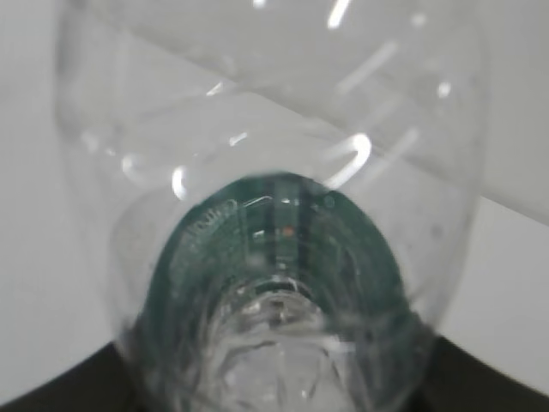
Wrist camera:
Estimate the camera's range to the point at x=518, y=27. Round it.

Looks like 15 inches.

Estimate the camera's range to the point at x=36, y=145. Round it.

Looks like 15 inches.

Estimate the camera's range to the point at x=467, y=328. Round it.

Looks like 14 inches.

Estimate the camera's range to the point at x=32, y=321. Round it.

Looks like 11 inches.

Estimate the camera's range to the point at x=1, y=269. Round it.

Looks like 11 inches.

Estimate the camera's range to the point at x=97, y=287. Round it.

Looks like 12 inches.

